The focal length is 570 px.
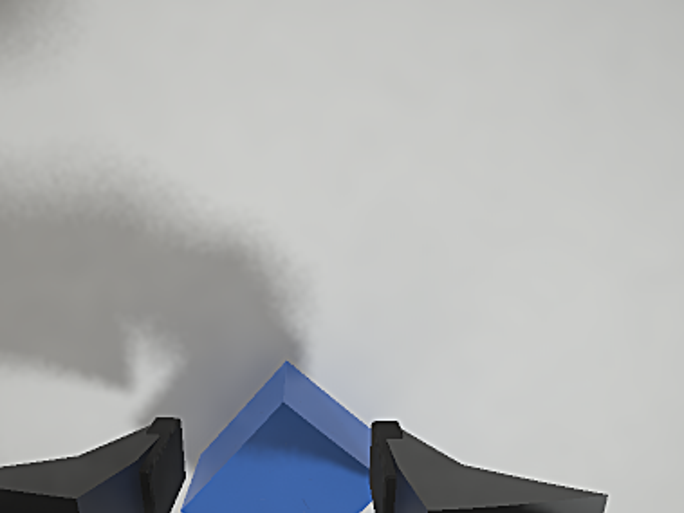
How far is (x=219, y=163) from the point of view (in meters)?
0.165

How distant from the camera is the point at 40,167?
160mm

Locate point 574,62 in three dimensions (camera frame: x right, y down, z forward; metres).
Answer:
(0.077, -0.065, 0.169)

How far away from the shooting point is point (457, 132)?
0.169 m

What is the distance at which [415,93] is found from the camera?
0.547 feet

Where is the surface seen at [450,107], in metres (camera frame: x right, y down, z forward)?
(0.033, -0.046, 0.168)

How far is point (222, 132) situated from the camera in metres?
0.164

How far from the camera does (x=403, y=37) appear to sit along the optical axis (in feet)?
0.539

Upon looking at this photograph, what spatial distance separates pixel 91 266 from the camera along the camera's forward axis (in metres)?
0.165

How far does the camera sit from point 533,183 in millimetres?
172
